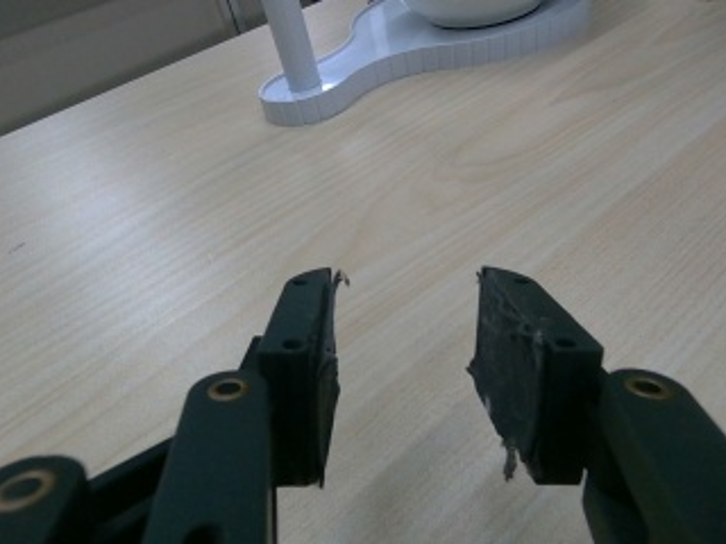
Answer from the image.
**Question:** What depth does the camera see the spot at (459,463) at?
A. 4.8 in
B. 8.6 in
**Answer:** A

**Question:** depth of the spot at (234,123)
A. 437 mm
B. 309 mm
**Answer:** B

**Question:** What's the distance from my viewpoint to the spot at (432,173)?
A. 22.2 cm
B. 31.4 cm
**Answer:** A

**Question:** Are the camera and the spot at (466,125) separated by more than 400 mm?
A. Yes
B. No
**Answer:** B

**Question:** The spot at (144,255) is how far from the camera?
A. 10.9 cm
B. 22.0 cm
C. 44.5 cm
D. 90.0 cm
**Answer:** B

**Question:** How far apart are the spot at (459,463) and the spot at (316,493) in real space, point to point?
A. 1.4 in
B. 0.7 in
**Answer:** A

